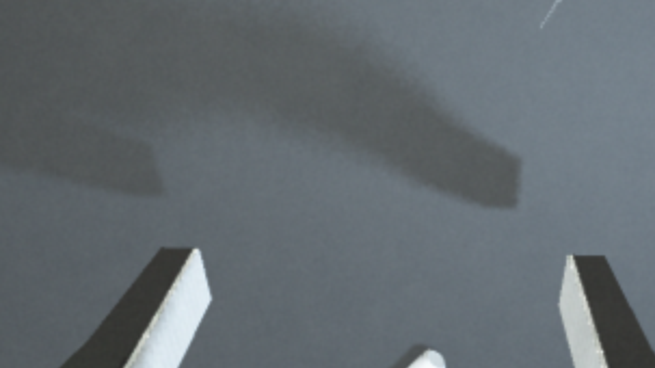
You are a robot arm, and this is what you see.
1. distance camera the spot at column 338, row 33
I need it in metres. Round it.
Roughly 0.14 metres from the viewpoint.
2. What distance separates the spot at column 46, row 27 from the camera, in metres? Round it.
Estimated at 0.15 metres.
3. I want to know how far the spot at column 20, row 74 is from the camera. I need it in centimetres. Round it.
Its depth is about 16 centimetres.
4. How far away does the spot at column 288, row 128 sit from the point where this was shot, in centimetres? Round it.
About 15 centimetres from the camera.
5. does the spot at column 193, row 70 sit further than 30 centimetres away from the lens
No
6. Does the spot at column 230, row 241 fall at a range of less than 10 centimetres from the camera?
No
